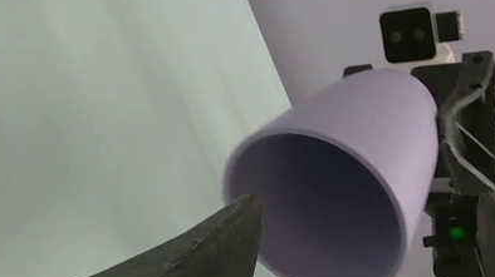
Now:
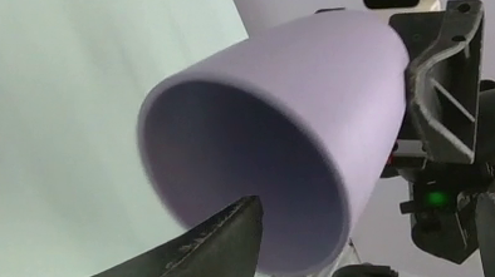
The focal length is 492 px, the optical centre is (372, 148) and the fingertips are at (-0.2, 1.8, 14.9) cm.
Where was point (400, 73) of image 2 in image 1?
[431, 118]
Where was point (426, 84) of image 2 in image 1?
[453, 127]
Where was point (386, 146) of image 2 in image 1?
[426, 180]
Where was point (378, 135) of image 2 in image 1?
[420, 172]
